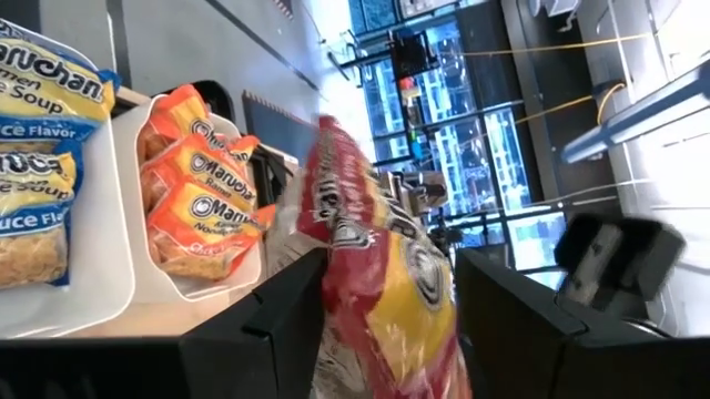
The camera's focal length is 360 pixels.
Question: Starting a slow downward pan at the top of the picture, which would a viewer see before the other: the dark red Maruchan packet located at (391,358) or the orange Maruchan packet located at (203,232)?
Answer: the orange Maruchan packet

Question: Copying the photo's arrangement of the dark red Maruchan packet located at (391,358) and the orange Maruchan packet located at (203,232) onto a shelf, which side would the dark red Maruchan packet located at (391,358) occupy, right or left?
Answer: right

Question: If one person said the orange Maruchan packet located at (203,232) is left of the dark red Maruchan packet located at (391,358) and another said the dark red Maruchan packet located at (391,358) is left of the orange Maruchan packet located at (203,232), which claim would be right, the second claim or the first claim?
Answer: the first claim

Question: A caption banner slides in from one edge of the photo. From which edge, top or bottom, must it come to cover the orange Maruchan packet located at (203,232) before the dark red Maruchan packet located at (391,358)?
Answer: top

